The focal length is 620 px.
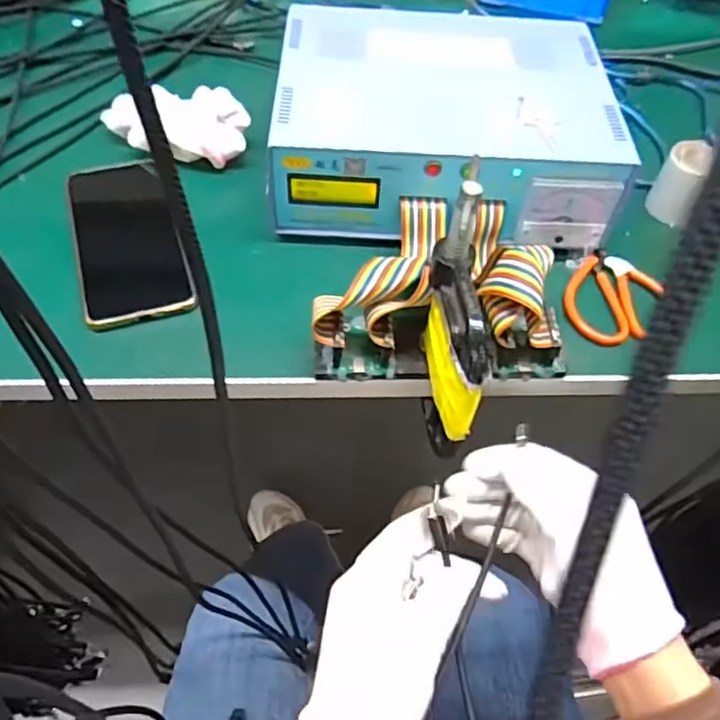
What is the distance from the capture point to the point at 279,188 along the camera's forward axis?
17.50 inches

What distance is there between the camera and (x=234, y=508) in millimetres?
1113

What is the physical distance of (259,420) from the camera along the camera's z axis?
3.598 feet

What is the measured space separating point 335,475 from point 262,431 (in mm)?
154

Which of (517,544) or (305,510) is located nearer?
(517,544)

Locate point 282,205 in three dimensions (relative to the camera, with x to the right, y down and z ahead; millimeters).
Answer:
(-57, -113, 457)

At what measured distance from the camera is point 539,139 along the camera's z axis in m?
0.43

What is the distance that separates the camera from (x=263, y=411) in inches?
43.34

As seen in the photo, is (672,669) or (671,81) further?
(671,81)

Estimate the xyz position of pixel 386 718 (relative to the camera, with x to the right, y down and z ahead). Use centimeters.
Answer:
(1.3, 17.5, 29.9)

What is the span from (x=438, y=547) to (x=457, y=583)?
0.071 feet

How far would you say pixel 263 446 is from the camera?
111.1 centimetres

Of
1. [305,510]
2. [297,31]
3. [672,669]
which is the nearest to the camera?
[672,669]

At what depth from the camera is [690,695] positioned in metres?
0.30

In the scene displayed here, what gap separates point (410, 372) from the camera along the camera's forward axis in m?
0.41

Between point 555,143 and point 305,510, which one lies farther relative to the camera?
point 305,510

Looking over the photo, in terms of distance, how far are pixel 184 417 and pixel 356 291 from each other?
2.643 ft

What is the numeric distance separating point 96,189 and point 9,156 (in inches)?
3.22

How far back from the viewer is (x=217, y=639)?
547mm

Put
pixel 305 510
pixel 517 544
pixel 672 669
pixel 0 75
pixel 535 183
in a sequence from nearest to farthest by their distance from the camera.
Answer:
pixel 672 669
pixel 517 544
pixel 535 183
pixel 0 75
pixel 305 510

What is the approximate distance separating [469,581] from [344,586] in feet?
0.23

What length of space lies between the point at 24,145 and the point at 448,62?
0.35 meters

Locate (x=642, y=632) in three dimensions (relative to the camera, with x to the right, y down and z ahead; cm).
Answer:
(14.9, 14.4, 32.6)
